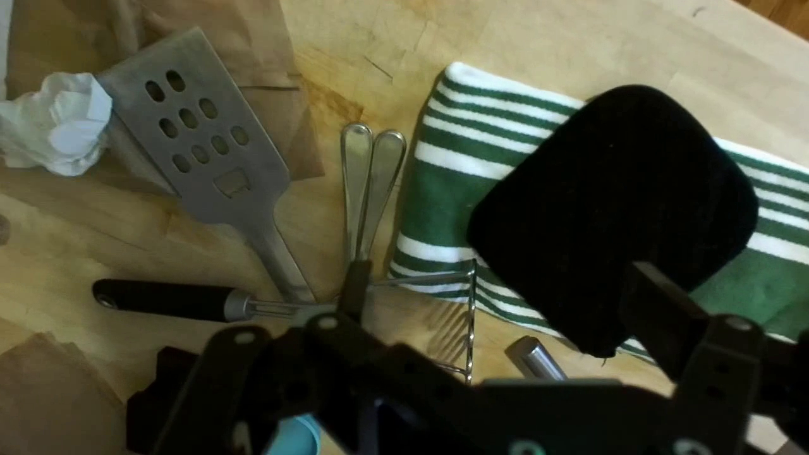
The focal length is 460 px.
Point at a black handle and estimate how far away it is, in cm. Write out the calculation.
Pixel: (181, 301)
Endpoints: (160, 314), (163, 283)
Span in the image = √((163 − 160)² + (314 − 283)²) = 31 px
Physical span ≈ 2.5 cm
Depth = focal length × physical span / span in the image = 460 × 2.5 / 31 = 37.1 cm
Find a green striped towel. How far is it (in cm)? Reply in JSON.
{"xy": [490, 117], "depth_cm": 30.3}
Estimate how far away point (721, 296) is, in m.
0.34
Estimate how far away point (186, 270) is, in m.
0.38
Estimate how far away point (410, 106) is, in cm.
32.4
